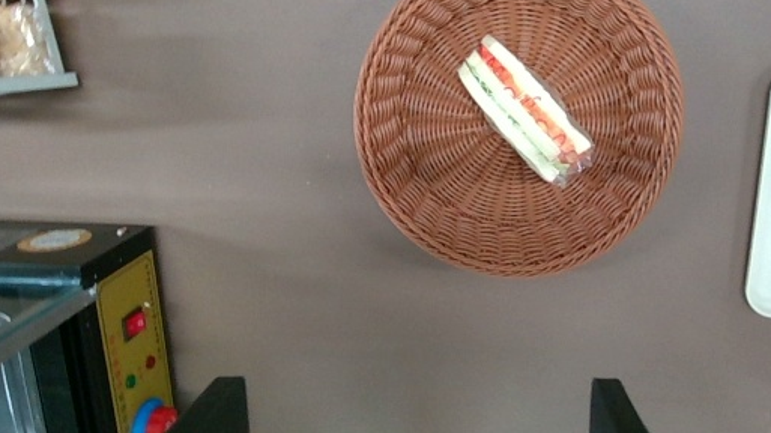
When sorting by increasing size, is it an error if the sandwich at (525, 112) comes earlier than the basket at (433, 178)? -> no
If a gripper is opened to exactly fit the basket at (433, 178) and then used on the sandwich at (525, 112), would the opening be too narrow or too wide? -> too wide
